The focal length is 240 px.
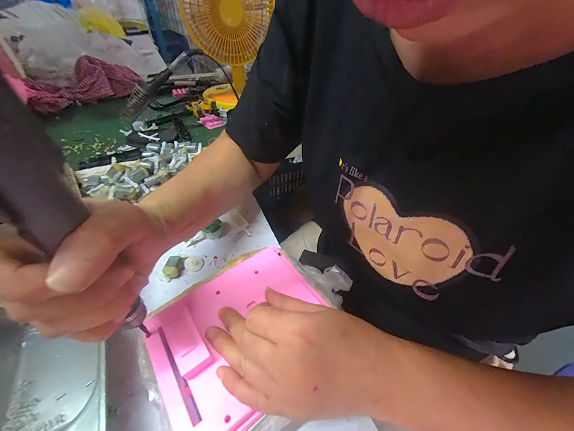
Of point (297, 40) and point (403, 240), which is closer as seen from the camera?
point (403, 240)

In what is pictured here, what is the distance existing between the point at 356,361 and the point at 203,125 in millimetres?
627

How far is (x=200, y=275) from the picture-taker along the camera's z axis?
0.329 metres

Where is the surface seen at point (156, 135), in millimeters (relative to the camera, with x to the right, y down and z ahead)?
(-301, -184, 565)

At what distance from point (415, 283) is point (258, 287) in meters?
0.148

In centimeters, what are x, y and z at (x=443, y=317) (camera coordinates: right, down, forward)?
(19.7, 12.9, 30.7)

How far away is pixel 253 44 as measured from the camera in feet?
2.078

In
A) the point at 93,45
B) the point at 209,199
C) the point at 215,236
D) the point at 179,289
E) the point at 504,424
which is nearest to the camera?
the point at 504,424

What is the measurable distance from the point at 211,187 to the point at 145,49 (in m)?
1.152

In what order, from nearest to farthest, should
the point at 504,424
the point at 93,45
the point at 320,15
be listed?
the point at 504,424 → the point at 320,15 → the point at 93,45

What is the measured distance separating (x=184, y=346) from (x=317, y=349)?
0.370 ft

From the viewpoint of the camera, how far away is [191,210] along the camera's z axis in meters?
0.245

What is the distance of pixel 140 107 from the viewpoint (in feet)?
1.752

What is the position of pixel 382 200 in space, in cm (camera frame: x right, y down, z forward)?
(7.5, -1.1, 19.0)

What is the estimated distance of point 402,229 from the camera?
0.189m

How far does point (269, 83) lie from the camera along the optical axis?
261 mm

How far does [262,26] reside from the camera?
61.7 cm

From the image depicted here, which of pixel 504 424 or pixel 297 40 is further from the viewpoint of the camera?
pixel 297 40

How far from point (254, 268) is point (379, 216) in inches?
5.77

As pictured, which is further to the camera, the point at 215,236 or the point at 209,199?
the point at 215,236

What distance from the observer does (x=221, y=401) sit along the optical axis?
18.8 centimetres

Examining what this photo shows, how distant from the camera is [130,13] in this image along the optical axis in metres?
1.488

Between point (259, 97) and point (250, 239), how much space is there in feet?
0.642
